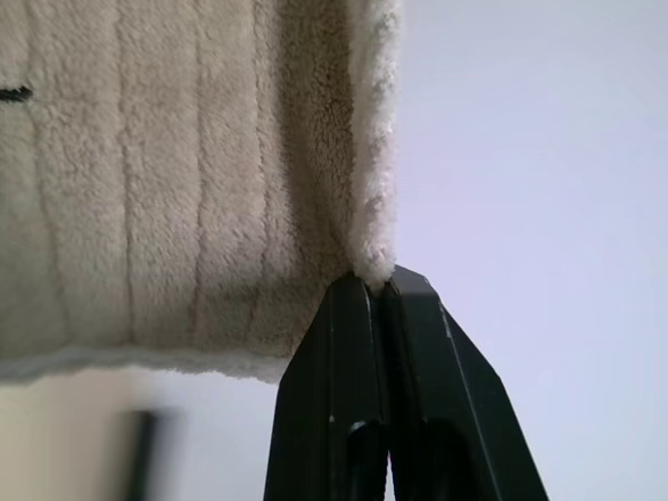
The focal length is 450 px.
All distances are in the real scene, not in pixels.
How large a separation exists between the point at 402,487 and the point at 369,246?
40 mm

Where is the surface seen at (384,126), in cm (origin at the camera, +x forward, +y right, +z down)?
(8.1, 0.9, -2.2)

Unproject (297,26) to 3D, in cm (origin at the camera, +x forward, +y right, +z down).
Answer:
(9.7, -0.8, -4.9)

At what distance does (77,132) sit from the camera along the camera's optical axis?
3.60 inches

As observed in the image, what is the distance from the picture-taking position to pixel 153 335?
0.10m

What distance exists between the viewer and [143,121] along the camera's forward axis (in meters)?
0.09

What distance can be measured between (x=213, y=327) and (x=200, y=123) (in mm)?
46

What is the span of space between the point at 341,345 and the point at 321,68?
0.06m

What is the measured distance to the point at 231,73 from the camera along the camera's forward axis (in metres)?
0.10

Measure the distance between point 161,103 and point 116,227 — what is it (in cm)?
2.8

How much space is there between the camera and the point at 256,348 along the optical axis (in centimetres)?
10.7

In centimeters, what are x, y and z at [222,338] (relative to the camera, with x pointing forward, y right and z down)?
(10.5, -2.6, 2.1)

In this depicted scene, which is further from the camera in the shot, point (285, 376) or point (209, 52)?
point (209, 52)

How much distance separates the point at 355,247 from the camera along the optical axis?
0.09m

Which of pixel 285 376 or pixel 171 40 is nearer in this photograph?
pixel 285 376

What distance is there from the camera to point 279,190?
0.327 feet

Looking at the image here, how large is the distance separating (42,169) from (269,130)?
4.8cm

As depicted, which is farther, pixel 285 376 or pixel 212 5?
pixel 212 5

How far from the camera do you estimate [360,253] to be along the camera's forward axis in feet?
0.28

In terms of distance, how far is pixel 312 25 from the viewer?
9.6cm
